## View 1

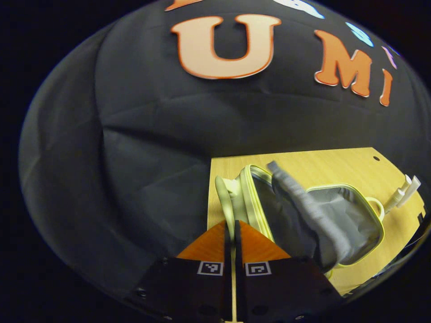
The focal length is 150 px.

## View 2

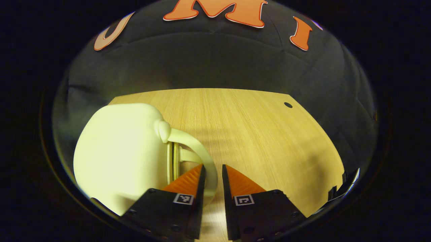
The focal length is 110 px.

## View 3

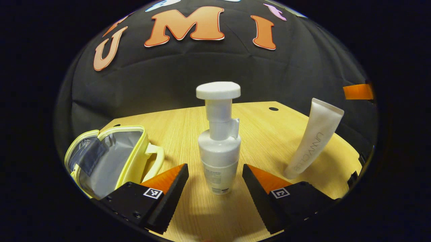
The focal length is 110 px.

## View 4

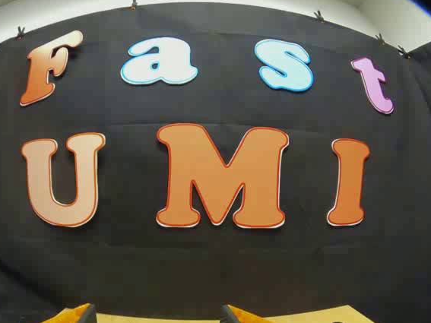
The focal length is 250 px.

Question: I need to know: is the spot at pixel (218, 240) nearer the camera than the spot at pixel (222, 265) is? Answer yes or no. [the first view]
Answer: No

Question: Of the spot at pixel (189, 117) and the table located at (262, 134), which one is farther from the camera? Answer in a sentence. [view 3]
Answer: The spot at pixel (189, 117) is further.

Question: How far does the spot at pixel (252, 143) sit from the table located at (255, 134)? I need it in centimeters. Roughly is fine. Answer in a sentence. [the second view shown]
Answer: I'd say 4cm.

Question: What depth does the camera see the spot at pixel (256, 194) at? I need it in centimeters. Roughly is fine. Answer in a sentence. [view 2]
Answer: That's 7cm.

